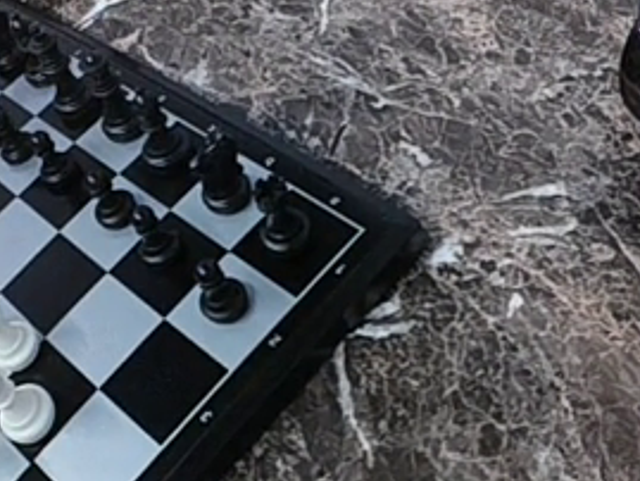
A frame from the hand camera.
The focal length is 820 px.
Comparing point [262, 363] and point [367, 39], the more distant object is point [367, 39].
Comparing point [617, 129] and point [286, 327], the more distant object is point [617, 129].
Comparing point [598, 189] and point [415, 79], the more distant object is point [415, 79].
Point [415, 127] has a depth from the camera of 12.4 inches.
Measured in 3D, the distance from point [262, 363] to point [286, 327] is 0.5 inches.
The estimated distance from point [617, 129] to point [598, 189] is 1.2 inches.
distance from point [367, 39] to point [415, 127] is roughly 2.3 inches
